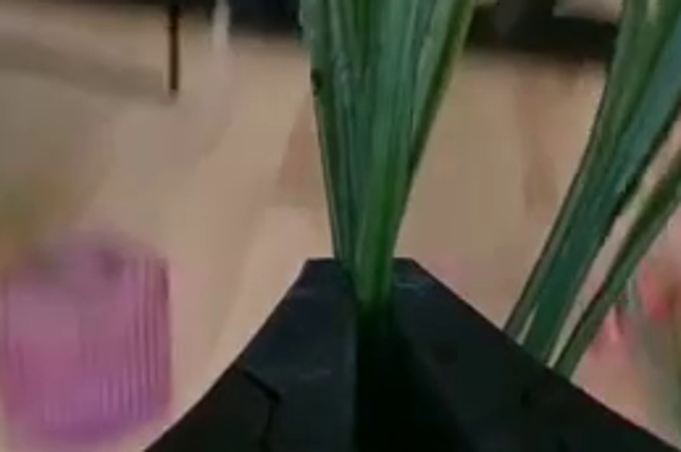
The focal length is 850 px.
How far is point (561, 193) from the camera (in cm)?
48.7
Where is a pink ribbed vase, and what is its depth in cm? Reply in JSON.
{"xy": [85, 337], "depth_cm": 29.8}
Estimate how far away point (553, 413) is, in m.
0.065
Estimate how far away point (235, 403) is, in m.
0.067
